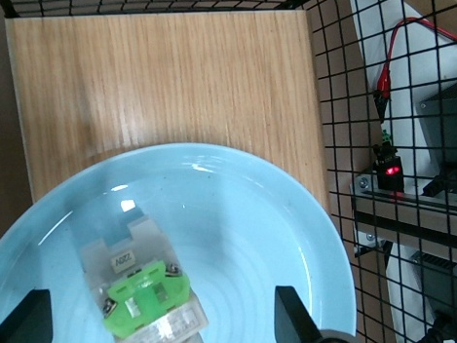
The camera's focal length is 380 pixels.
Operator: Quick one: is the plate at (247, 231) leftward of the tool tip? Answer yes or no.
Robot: No.
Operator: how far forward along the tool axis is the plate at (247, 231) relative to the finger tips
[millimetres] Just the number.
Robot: 31
